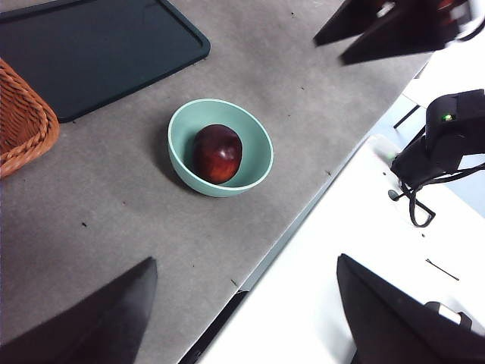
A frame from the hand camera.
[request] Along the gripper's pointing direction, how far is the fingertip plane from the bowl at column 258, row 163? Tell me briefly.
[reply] 28.6 cm.
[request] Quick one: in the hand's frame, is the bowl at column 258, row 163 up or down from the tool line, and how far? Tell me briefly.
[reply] The gripper should go 5.1 cm down.
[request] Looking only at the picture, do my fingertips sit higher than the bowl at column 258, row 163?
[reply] No.
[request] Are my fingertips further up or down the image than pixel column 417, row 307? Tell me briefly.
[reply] The fingertips are further up in the image.
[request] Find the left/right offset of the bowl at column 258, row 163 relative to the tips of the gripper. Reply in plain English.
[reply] For the bowl at column 258, row 163: 1.1 cm to the right.
